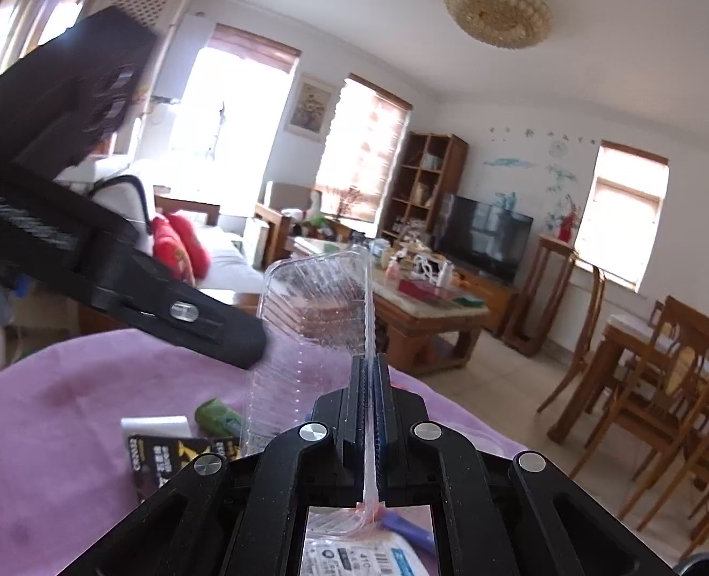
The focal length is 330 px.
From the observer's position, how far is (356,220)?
4413 millimetres

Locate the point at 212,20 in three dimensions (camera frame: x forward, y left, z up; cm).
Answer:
(215.1, 135.0, 250.4)

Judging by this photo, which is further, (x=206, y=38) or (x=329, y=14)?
(x=329, y=14)

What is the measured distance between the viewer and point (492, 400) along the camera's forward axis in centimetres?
193.6

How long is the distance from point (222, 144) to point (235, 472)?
365.4 centimetres

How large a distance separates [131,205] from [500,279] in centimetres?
336.7

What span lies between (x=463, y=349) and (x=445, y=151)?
112.35 inches

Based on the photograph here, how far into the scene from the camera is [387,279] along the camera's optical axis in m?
2.144

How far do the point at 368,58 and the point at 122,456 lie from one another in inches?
183.06

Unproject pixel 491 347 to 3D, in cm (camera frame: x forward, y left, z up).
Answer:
(284.3, -125.0, -54.3)

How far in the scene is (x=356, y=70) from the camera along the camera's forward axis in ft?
11.800

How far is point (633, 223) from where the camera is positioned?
8.147ft

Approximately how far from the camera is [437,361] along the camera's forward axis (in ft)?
6.744

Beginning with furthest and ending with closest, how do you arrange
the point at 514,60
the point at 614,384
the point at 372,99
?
1. the point at 372,99
2. the point at 514,60
3. the point at 614,384

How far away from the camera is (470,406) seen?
5.923 ft

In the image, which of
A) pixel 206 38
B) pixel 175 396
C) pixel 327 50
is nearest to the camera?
pixel 175 396

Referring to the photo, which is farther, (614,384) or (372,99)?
(372,99)

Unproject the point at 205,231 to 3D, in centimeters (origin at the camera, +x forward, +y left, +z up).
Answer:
(248.6, 120.3, 45.3)

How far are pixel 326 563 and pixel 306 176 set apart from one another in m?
3.970

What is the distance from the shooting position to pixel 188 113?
2719 mm

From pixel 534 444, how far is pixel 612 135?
3285 mm

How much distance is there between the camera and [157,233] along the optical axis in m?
1.065
